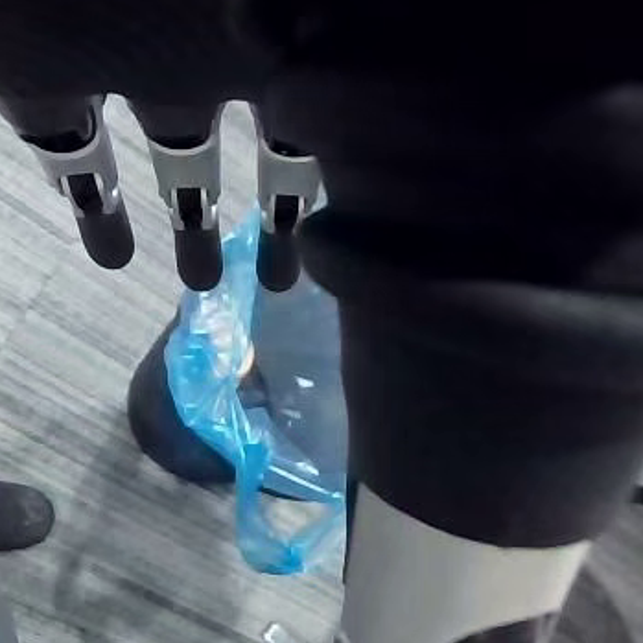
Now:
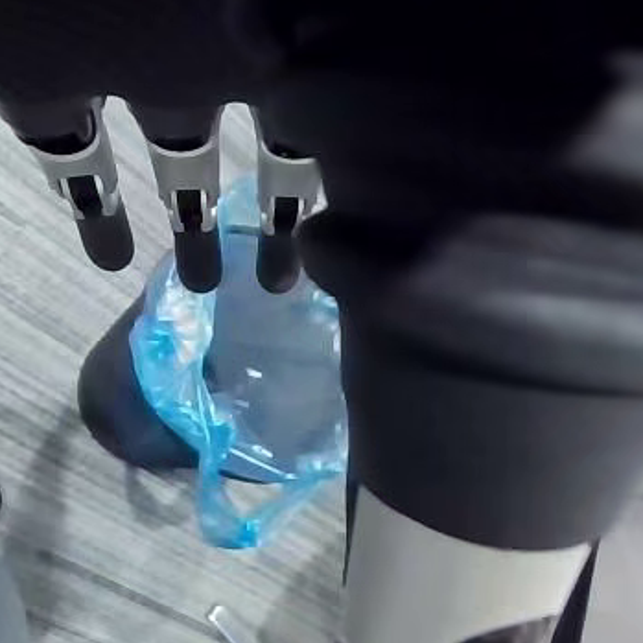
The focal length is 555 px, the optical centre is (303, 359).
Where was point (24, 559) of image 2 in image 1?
[77, 573]
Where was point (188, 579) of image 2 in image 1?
[243, 596]
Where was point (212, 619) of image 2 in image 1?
[268, 638]
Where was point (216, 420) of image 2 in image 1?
[251, 438]
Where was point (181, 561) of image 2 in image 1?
[235, 577]
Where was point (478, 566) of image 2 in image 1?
on the gripper
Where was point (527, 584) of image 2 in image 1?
on the gripper
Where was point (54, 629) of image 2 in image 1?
out of view
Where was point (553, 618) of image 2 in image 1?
on the gripper
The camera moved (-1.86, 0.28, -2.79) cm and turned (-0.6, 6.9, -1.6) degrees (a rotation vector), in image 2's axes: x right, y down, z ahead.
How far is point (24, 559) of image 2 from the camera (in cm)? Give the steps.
Same point in image 1: (77, 573)
Lens distortion: small
Corrected for the turn = (77, 573) rotated by (0.6, -6.9, 1.6) degrees = (-11, 571)
Disparity in x = -11 - 24 = -35 px
Pixels from centre = -11 - 303 = -314 px
Depth = (focal length * move right - pixels from centre * move ahead) / disparity = (555 * (-1.86) - (-314) * (-2.79)) / (-35) = (-1032.3 - 876.06) / (-35) = -1908.36 / (-35) = 54.5 cm
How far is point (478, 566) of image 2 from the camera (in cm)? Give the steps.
Same point in image 1: it moves with the camera, so can't triangulate
Estimated depth: about 7.0 cm
